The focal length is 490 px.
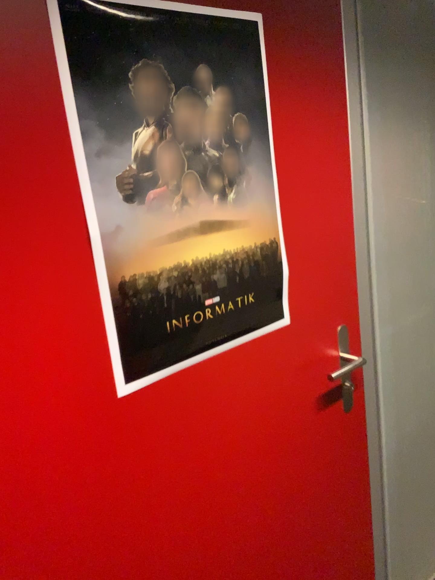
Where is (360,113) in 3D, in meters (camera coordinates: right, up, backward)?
(0.35, 0.41, -1.18)

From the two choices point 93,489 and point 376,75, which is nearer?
point 93,489

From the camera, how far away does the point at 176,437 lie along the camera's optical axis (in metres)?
0.91

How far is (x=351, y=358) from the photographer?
1186 mm

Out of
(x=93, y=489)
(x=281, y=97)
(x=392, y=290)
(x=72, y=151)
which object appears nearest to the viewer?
(x=72, y=151)

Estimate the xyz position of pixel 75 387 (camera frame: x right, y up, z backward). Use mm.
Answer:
(-223, -163, -764)

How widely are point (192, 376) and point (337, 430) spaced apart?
534mm

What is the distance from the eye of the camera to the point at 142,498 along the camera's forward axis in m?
0.87

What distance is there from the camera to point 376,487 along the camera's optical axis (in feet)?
4.60

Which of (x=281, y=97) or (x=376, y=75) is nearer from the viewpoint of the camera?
(x=281, y=97)

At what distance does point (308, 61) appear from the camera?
3.41 feet

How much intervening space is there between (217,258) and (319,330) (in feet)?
1.20

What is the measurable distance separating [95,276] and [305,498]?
31.4 inches

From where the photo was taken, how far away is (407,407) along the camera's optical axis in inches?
58.0

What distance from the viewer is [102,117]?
74 cm

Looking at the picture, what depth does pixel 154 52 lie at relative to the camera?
0.77m

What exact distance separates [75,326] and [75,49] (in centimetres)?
41

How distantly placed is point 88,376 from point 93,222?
0.25 m

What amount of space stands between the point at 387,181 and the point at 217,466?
2.83 feet

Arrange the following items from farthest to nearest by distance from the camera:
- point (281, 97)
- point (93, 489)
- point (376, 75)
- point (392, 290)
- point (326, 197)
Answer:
point (392, 290) > point (376, 75) > point (326, 197) > point (281, 97) > point (93, 489)

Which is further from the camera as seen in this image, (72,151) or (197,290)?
(197,290)

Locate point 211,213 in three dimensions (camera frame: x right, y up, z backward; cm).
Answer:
(-1, 13, -89)

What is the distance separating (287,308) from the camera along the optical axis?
3.48ft
